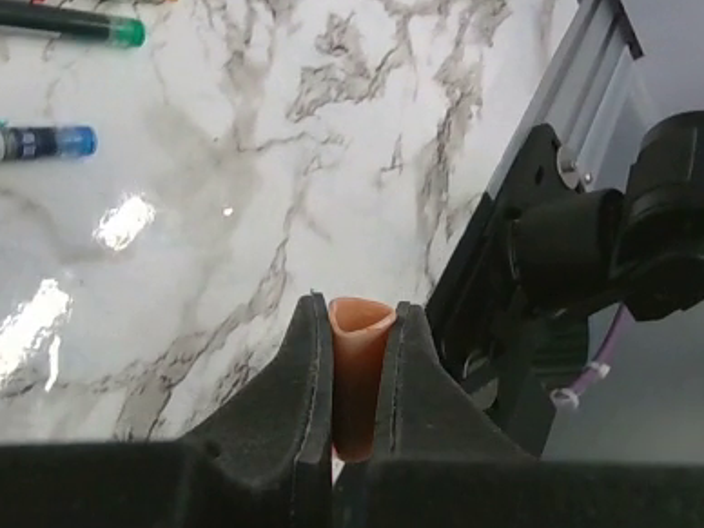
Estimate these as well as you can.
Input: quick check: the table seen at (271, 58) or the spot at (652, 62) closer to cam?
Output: table seen at (271, 58)
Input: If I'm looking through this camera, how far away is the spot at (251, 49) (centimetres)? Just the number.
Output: 28.5
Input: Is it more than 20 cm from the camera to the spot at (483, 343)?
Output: yes
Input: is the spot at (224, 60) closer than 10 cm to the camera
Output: no
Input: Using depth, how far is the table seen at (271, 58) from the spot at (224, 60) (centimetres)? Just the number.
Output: 2.5
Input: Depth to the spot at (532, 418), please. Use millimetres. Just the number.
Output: 402
